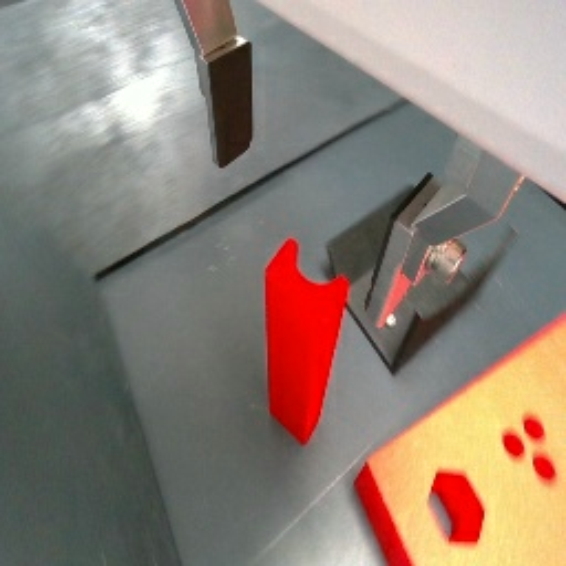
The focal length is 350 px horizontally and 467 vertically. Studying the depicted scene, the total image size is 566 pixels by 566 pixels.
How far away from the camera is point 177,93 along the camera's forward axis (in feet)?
1.217

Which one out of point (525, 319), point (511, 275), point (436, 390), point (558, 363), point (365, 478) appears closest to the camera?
point (365, 478)

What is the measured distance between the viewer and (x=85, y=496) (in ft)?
0.732

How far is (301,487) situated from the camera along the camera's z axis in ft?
0.895

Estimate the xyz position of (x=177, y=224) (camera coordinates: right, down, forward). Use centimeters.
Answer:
(-10.8, -5.0, 37.9)

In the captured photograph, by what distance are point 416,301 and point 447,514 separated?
144 millimetres

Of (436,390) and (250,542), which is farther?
(436,390)

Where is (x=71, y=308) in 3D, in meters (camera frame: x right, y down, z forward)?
(-0.182, 0.015, 0.306)

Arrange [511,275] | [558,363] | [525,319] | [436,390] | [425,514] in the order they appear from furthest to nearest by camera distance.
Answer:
[511,275] → [525,319] → [436,390] → [558,363] → [425,514]

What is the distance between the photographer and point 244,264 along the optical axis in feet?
1.216

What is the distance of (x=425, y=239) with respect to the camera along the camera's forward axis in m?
0.106

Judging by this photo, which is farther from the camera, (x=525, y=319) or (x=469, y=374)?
(x=525, y=319)

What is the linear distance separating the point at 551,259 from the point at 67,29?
532 mm

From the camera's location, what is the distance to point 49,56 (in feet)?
1.068

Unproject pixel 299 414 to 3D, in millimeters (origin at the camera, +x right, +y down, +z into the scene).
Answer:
(17, 70, 250)

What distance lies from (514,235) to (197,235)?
1.008 ft

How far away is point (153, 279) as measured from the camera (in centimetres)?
36.0

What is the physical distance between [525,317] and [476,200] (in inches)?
12.70

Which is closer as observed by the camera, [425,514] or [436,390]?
[425,514]

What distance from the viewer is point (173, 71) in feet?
1.207

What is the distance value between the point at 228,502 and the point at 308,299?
164mm

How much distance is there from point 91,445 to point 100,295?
0.454 feet

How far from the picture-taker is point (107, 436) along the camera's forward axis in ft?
0.850
